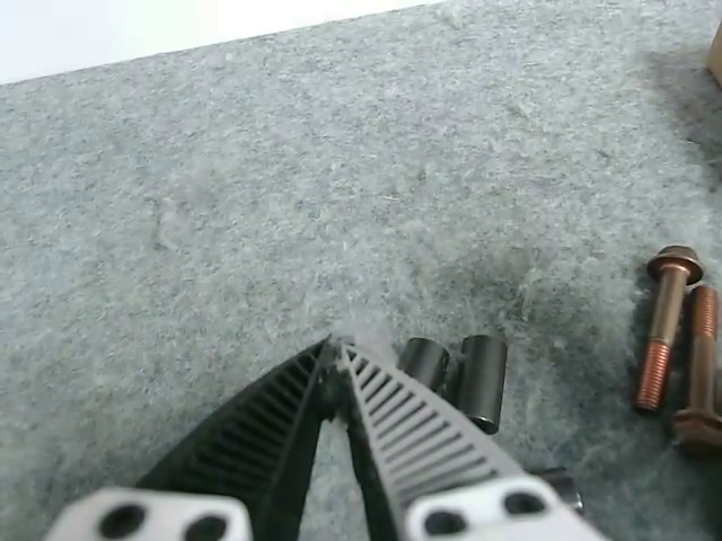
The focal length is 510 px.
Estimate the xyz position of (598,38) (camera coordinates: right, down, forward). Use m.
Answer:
(0.161, -0.158, 0.346)

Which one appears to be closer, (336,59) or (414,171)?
(414,171)

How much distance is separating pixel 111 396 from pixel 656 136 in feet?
0.987

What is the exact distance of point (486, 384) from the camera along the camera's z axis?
18.4cm

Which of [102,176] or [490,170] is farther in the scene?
[102,176]

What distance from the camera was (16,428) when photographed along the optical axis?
0.702ft

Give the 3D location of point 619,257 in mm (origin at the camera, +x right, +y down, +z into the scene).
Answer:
(116, -7, 229)

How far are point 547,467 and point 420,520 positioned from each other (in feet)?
0.409

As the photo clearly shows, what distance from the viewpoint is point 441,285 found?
23.2 cm

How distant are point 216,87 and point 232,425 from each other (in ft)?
1.073

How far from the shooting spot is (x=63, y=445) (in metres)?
0.207

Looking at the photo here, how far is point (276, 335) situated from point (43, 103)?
0.303 m

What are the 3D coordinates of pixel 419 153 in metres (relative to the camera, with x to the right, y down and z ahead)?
(0.033, -0.069, 0.293)

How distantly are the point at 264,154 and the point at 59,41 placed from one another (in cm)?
22.7

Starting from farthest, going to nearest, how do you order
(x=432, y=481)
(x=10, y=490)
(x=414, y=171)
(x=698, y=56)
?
1. (x=698, y=56)
2. (x=414, y=171)
3. (x=10, y=490)
4. (x=432, y=481)

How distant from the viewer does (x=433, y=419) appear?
0.320ft

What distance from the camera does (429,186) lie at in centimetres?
27.5

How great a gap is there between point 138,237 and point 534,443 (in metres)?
0.223

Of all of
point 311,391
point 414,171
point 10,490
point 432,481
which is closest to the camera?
point 432,481

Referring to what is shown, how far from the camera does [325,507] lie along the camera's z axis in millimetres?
179

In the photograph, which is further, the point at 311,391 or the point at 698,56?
the point at 698,56

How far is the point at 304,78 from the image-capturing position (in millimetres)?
363

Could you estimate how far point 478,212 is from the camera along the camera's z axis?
258 millimetres
